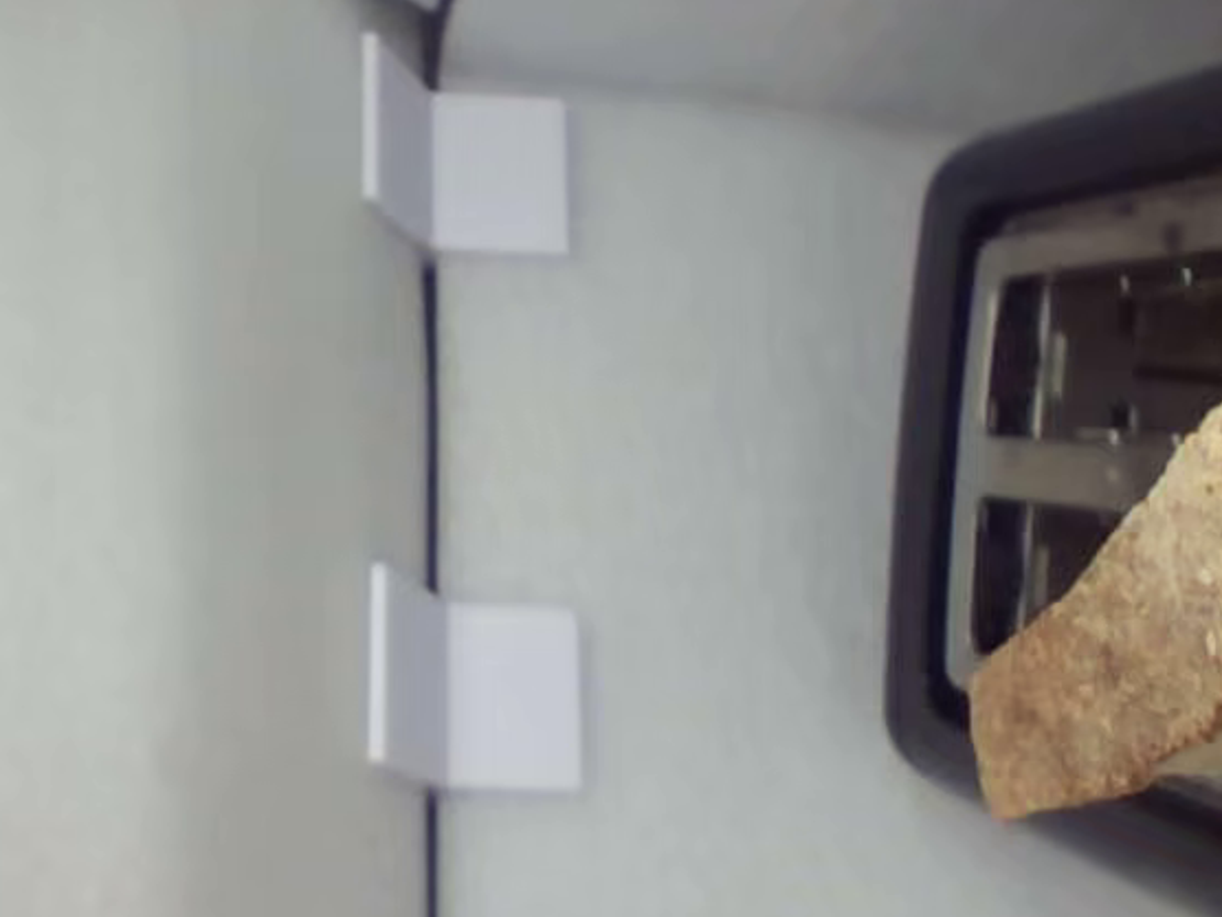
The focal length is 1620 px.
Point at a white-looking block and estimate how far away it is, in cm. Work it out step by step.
Location: (473, 706)
Endpoints: (474, 605), (474, 788)
Size in the image = 788 − 605 = 183 px
Actual size ≈ 7.2 cm
Depth = focal length × actual size / size in the image = 1620 × 7.2 / 183 = 63.7 cm
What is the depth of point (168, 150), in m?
0.573
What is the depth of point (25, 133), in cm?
52.9
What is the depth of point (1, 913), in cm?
45.7
